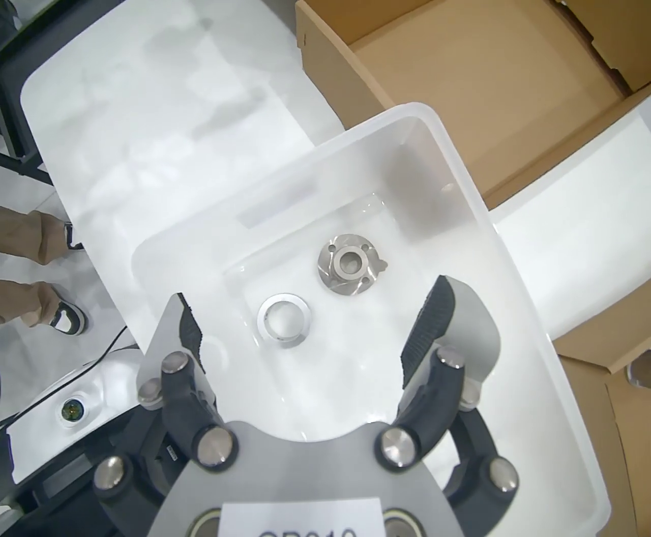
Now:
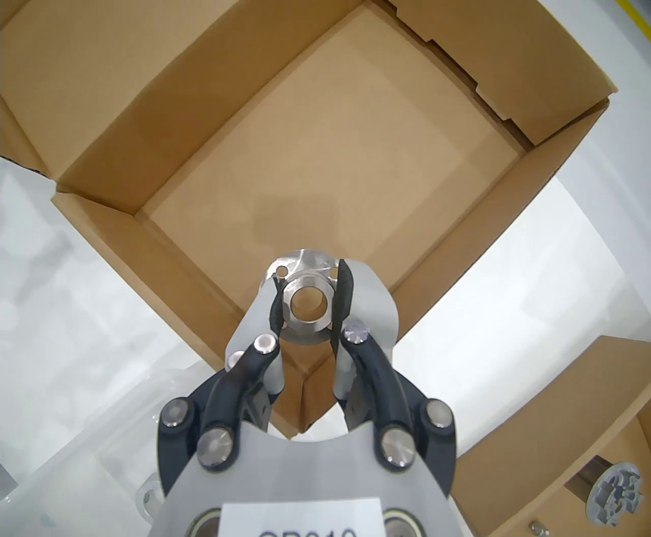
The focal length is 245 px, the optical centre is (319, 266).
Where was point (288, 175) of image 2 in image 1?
[443, 66]
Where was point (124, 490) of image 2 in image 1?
[239, 311]
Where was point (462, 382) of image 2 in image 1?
[563, 268]
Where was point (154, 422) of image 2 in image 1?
[289, 246]
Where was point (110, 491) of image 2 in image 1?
[223, 311]
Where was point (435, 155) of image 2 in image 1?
[559, 81]
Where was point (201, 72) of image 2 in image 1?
out of view
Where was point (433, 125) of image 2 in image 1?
[558, 59]
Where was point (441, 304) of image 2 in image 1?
[554, 197]
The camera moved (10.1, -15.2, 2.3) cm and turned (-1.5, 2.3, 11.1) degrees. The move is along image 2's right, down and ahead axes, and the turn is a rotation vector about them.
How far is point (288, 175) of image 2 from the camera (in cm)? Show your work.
In image 1: (443, 66)
Lens distortion: too large to triangulate
Estimated depth ≈ 20.4 cm
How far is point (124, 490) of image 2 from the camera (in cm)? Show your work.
In image 1: (239, 311)
Lens distortion: too large to triangulate
Estimated depth ≈ 20.6 cm
